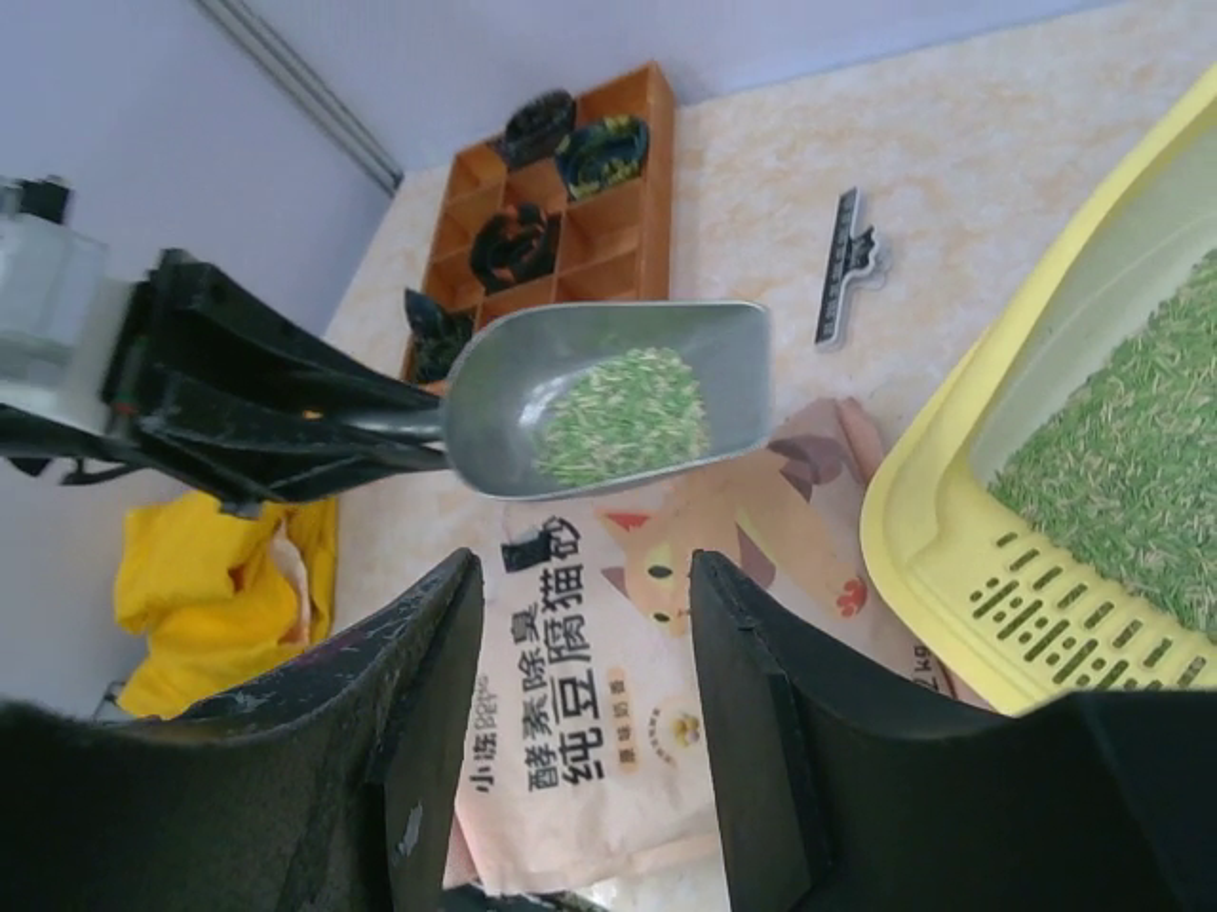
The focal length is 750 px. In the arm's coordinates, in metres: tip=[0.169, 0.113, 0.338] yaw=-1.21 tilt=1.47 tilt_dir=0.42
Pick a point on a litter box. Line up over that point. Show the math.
Litter box: at (1029, 626)
Where the gripper would land: (900, 798)
Error right in the image ~ 0.081 m
Error up in the image ~ 0.050 m
Image right, in the arm's axes = (cos(yaw), sin(yaw)) = (cos(-1.21), sin(-1.21)) = (0.353, -0.936)
Image up, in the arm's axes = (-sin(yaw), cos(yaw)) = (0.936, 0.353)
Move = error right * image right + error up * image up = 0.081 * (0.353, -0.936) + 0.050 * (0.936, 0.353) = (0.075, -0.058) m
Target = tip + move = (0.169, 0.113) + (0.075, -0.058) = (0.244, 0.055) m
Distance to move = sqrt(0.075**2 + (-0.058)**2) = 0.095 m
Lined up before moving (within 0.02 m)? 0.095 >= 0.02, so no
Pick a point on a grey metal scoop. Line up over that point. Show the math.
Grey metal scoop: at (529, 356)
Where the gripper would land: (900, 798)
Error right in the image ~ -0.078 m
Error up in the image ~ 0.148 m
Image right, in the arm's axes = (cos(yaw), sin(yaw)) = (cos(-1.21), sin(-1.21)) = (0.353, -0.936)
Image up, in the arm's axes = (-sin(yaw), cos(yaw)) = (0.936, 0.353)
Move = error right * image right + error up * image up = -0.078 * (0.353, -0.936) + 0.148 * (0.936, 0.353) = (0.111, 0.125) m
Target = tip + move = (0.169, 0.113) + (0.111, 0.125) = (0.280, 0.238) m
Distance to move = sqrt(0.111**2 + 0.125**2) = 0.167 m
Lined up before moving (within 0.02 m)? 0.167 >= 0.02, so no
